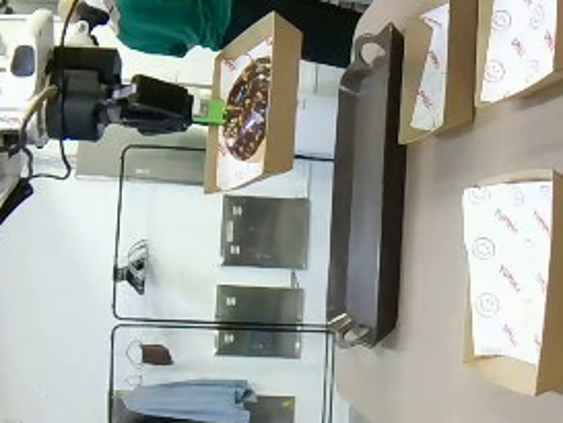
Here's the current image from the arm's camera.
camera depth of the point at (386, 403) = 2.8 feet
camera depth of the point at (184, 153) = 14.2 feet
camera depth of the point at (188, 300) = 13.9 feet
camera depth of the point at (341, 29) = 9.5 feet
